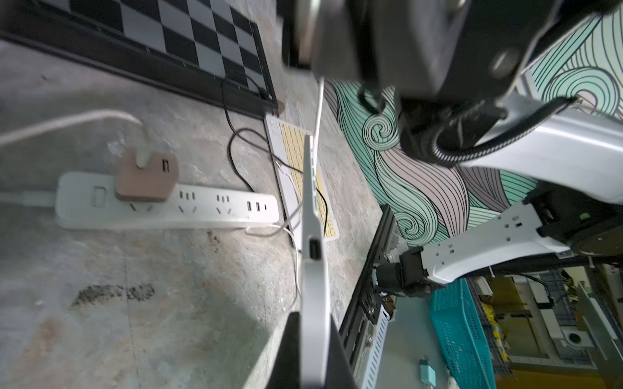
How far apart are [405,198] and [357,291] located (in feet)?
1.34

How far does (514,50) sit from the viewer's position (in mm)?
74

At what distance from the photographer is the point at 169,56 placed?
26.3 cm

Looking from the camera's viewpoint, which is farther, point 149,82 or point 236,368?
point 149,82

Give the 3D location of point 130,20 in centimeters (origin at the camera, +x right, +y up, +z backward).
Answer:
(-19.5, 18.4, -24.1)

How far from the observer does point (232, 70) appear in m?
0.34

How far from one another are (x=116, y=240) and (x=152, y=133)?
12.1 centimetres

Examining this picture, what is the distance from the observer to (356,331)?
43.0 centimetres

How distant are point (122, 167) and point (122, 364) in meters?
0.15

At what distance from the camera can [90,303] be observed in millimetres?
182

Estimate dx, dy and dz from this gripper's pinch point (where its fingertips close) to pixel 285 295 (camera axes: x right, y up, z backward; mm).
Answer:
(-34, -88, -235)

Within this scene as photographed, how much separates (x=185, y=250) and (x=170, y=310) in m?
0.06

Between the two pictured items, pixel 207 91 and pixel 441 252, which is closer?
pixel 207 91

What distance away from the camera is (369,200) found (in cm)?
67.4

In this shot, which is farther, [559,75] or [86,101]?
[559,75]

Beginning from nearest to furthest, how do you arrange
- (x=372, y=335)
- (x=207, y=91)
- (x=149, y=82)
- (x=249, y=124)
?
(x=149, y=82) → (x=207, y=91) → (x=249, y=124) → (x=372, y=335)

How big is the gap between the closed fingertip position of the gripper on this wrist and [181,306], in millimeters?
193

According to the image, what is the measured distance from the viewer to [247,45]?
15.04 inches

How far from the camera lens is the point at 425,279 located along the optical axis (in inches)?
17.49

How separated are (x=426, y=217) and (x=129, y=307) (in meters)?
0.79

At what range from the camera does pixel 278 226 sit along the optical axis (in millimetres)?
358

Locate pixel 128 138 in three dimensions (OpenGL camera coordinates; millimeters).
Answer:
(-197, 61, -240)

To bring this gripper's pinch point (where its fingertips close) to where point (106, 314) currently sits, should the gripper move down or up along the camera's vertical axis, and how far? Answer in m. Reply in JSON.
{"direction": "down", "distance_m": 0.042}

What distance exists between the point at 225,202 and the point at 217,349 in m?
0.15

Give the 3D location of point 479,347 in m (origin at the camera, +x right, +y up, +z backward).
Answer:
(0.613, -0.497, -0.775)

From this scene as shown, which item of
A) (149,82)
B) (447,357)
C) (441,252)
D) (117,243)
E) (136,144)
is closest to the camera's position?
(117,243)

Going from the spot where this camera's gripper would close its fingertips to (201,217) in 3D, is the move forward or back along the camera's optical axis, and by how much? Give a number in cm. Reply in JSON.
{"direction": "forward", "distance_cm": 14.9}
